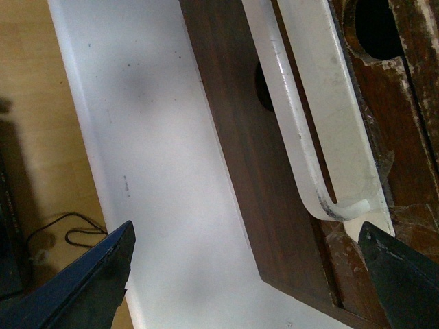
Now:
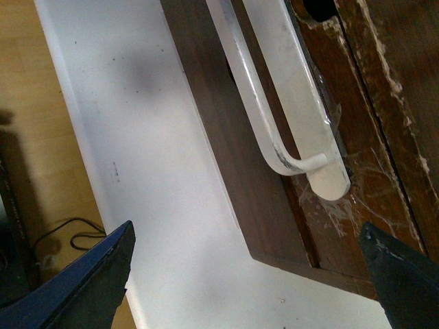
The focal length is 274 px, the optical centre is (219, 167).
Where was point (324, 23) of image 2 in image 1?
[384, 63]
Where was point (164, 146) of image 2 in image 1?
[178, 160]
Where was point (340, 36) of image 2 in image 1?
[403, 80]
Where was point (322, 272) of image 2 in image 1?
[346, 313]
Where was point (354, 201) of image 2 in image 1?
hidden
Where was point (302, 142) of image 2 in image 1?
[341, 183]
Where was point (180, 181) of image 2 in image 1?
[192, 197]
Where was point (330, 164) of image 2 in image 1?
[372, 211]
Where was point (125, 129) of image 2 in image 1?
[137, 141]
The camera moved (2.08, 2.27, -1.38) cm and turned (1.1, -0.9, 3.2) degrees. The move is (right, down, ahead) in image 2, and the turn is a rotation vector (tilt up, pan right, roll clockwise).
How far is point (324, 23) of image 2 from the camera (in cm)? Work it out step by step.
Same point in image 1: (384, 63)
Lens distortion: small
Corrected for the turn = (384, 63) rotated by (-1.1, 0.9, -3.2) degrees = (383, 59)
Parallax in x = 383 - 324 = 59 px
Pixels from centre = 383 - 219 = 164 px
Depth = (focal length · move right - pixels from centre · move ahead) / parallax = (274 · 2.08 - 164 · (-1.38)) / 59 = (569.92 - (-226.32)) / 59 = 796.24 / 59 = 13.5 cm
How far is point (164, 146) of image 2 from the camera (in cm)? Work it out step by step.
Same point in image 1: (178, 160)
Lens distortion: small
Corrected for the turn = (178, 160) rotated by (-1.1, 0.9, -3.2) degrees = (182, 167)
Parallax in y = 167 - 146 = 21 px
Pixels from centre = 167 - 167 = 0 px
Depth = (focal length · move down - pixels from centre · move ahead) / parallax = (274 · 2.27 - 0 · (-1.38)) / 21 = (621.98 - 0) / 21 = 621.98 / 21 = 29.6 cm
